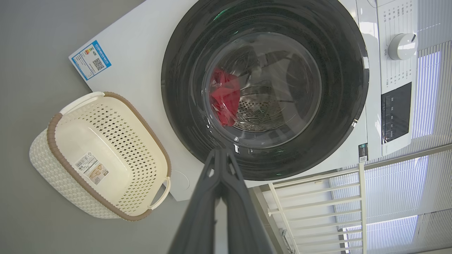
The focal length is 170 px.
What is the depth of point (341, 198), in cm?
134.3
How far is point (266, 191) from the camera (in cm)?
133.4
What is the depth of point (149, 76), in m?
0.415
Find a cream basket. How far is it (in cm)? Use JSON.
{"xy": [99, 159], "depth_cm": 43.5}
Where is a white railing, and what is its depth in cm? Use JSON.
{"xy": [289, 211], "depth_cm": 140.6}
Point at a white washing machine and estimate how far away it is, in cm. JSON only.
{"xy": [275, 79], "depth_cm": 43.1}
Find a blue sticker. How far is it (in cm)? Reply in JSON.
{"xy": [91, 61], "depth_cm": 40.9}
